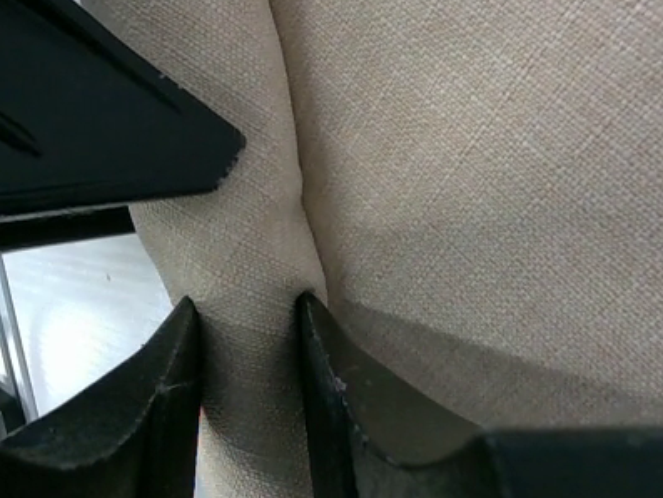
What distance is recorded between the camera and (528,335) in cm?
12.3

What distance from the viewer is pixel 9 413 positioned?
309mm

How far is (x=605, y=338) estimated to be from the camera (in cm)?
11.4

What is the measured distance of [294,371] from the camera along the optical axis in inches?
5.58

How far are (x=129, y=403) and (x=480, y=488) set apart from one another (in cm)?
6.0

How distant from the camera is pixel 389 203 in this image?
0.440 feet

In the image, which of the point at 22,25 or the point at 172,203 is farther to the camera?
the point at 172,203

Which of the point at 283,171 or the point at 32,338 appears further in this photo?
the point at 32,338

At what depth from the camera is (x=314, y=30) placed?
133 millimetres

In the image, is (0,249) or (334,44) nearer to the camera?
(334,44)

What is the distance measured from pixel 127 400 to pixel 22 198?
1.53 inches

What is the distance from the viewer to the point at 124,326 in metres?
0.222

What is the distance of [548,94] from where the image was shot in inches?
4.23

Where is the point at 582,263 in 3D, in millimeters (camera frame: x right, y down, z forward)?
(41, 2, 113)

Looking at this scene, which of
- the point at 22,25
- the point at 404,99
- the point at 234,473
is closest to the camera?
the point at 22,25

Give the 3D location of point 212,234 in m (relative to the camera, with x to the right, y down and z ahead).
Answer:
(-0.024, -0.003, 0.130)

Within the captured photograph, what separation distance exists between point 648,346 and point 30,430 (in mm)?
93

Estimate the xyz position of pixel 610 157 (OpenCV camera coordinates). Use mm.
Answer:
(43, -14, 105)

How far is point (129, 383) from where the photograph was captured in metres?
0.096

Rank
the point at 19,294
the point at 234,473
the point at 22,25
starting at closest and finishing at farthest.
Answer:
the point at 22,25, the point at 234,473, the point at 19,294

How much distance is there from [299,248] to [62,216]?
0.208 feet

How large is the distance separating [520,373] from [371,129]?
0.178ft

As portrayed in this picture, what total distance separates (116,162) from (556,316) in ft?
0.265
